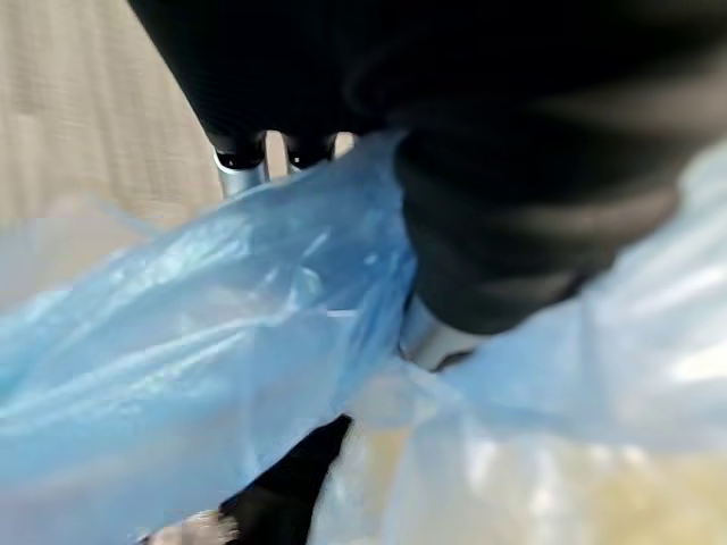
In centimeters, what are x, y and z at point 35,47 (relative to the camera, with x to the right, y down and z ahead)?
(-45.5, -33.4, 47.3)

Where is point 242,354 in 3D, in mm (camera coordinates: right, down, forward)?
(-35, 17, 96)

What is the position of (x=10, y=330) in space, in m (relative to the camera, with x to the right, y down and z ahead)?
(-0.101, 0.011, 0.099)

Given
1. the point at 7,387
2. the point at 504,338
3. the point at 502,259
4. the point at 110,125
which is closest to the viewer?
the point at 502,259

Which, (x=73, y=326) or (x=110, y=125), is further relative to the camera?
(x=110, y=125)

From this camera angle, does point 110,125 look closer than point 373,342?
No

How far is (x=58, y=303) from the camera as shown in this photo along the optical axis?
10.0cm

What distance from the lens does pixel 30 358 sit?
0.097 meters

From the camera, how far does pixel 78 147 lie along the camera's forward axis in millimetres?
494

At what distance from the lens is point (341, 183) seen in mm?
93

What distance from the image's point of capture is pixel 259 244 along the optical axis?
0.313ft

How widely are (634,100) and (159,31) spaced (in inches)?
2.85

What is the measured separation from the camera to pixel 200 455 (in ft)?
0.342

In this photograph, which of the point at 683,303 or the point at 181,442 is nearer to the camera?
the point at 181,442

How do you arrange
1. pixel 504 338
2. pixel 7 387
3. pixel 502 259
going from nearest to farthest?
pixel 502 259, pixel 7 387, pixel 504 338

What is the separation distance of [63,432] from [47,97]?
1.974ft

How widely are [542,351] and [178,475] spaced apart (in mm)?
130

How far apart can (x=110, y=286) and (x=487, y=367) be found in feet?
0.405

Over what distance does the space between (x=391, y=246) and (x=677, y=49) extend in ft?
0.212

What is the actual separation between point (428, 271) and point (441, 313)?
1.2cm

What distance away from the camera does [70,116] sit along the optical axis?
1.613 ft

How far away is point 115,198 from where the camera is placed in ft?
1.689

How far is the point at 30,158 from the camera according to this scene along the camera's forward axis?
45.4cm
